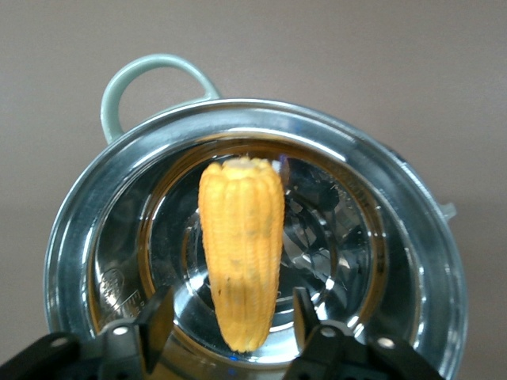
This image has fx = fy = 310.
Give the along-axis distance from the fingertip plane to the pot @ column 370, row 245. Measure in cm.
4cm
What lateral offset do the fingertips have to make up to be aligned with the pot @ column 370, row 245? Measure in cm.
9cm right
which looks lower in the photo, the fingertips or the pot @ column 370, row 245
the fingertips
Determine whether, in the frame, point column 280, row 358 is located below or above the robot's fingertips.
below
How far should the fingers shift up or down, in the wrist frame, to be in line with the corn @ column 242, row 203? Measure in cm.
5cm up
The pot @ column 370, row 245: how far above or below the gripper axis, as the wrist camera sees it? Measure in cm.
2cm up
